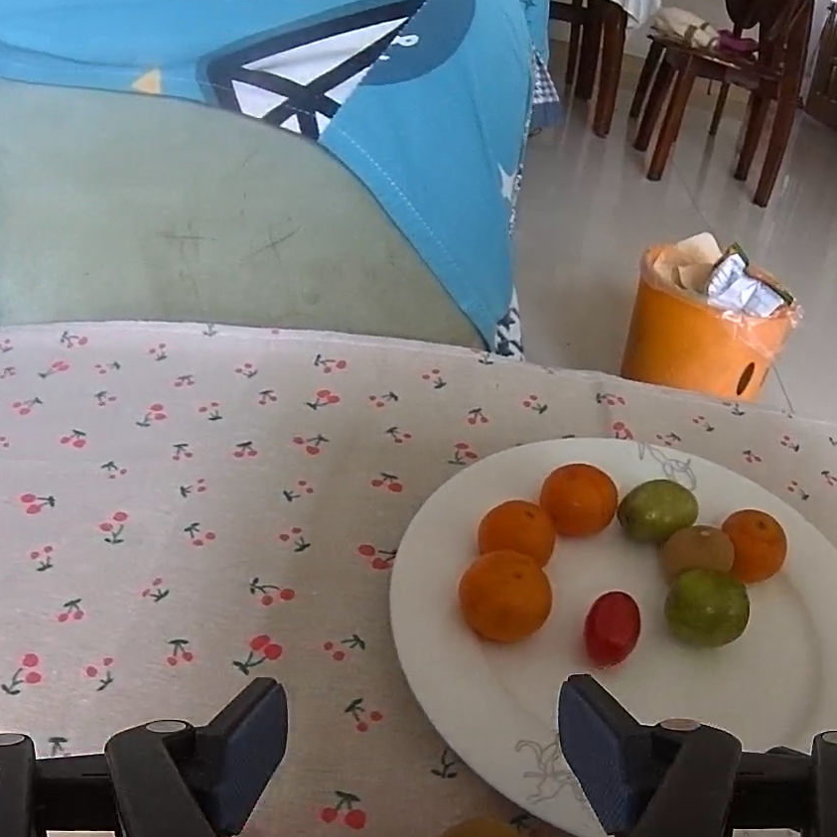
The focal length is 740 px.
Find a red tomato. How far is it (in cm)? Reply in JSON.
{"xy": [611, 627], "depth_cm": 25.7}
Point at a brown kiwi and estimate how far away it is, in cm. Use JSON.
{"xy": [698, 548], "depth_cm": 28.1}
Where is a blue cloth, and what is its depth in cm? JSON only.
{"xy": [224, 65], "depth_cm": 30.0}
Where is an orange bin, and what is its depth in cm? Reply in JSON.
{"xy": [705, 329], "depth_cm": 74.3}
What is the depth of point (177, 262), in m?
0.378
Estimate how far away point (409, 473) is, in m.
0.340
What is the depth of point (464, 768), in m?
0.233
